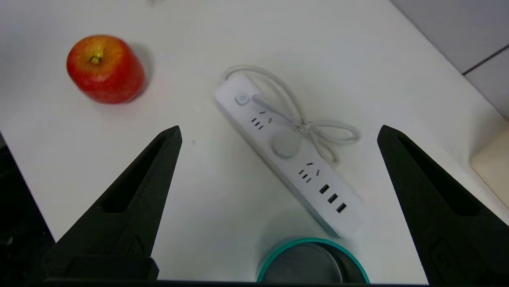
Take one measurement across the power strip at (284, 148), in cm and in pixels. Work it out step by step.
True size ≈ 23.7 cm
Opposite edges: (224, 82), (357, 228)
Size in pixels = √((357 - 224)² + (228 - 82)²) = 197 px
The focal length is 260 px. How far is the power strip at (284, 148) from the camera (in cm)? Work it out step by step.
Distance from the camera = focal length × true size / size in pixels = 260 × 23.7 / 197 = 31.3 cm
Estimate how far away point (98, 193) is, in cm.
32.1
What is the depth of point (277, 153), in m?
0.30
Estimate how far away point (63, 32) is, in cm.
37.8
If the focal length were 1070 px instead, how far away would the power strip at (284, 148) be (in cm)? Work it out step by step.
Distance from the camera = focal length × true size / size in pixels = 1070 × 23.7 / 197 = 128.7 cm
